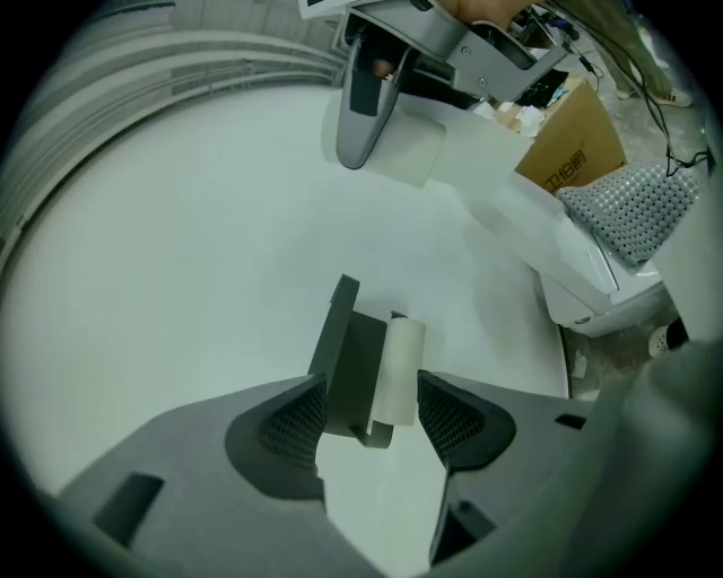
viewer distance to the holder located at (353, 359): 0.204 metres
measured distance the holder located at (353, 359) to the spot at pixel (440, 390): 0.135 metres
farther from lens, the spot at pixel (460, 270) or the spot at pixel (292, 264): the spot at pixel (460, 270)
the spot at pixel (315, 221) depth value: 0.290 metres
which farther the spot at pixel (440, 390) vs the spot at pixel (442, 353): the spot at pixel (442, 353)
